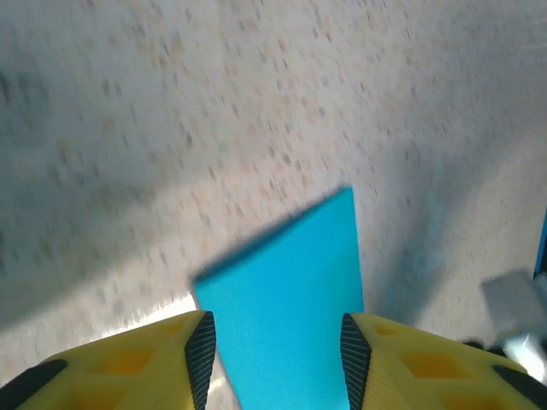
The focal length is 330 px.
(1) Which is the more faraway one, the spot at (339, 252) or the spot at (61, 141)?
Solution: the spot at (339, 252)
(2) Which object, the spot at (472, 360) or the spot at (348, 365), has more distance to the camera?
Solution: the spot at (348, 365)
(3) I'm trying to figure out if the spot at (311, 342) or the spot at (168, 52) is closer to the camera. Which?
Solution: the spot at (168, 52)
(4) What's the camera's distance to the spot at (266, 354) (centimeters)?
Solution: 15.8 centimeters
